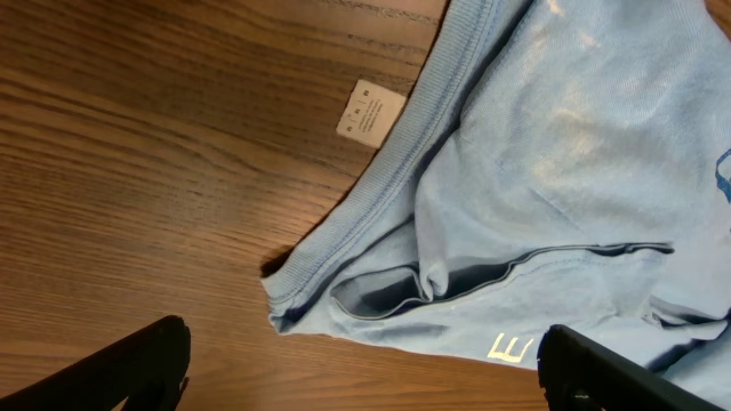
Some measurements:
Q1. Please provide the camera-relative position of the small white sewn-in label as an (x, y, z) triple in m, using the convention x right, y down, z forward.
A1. (0.003, -0.043, 0.163)

